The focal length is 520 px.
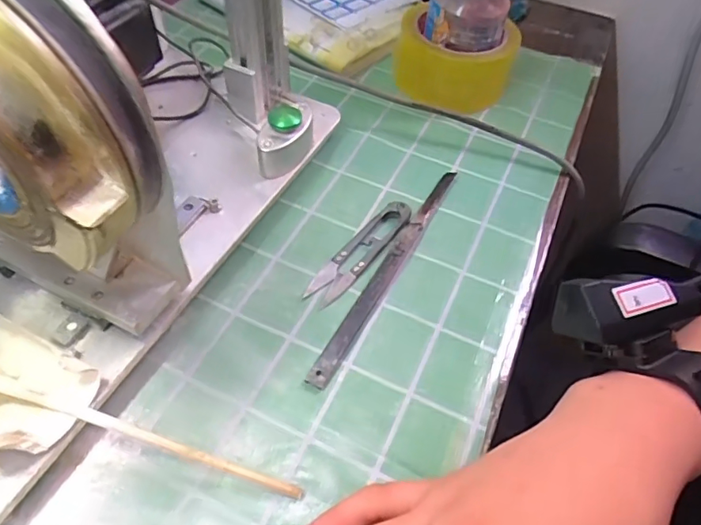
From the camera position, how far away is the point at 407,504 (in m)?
0.23

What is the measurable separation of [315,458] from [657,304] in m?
0.19

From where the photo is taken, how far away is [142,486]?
25.4cm

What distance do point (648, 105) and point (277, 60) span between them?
0.56m

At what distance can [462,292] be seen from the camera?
0.33 meters

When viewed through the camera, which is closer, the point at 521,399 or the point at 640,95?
the point at 521,399

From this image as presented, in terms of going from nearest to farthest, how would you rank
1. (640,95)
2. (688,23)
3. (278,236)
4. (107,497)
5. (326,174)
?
(107,497)
(278,236)
(326,174)
(688,23)
(640,95)

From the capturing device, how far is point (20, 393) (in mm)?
249

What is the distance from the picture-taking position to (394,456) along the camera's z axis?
270mm

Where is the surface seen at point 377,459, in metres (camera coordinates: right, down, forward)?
(0.014, 0.102, 0.268)

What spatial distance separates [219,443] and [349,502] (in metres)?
0.08

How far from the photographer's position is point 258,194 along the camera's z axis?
0.35 m

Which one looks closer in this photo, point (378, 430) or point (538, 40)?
point (378, 430)

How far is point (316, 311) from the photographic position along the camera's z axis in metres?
0.32

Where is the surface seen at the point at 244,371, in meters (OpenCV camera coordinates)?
(-0.059, 0.061, 0.292)

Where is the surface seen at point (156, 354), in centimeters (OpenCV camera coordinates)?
(-11.1, 5.3, 29.8)

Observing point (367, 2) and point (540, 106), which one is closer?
point (540, 106)

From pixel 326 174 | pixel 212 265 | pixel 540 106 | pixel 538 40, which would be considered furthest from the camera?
pixel 538 40

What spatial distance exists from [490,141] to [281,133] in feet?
0.59

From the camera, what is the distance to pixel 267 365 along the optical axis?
296 millimetres

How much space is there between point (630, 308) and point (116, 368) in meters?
0.26

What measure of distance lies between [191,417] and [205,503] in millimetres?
44

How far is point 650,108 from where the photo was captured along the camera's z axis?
2.325ft
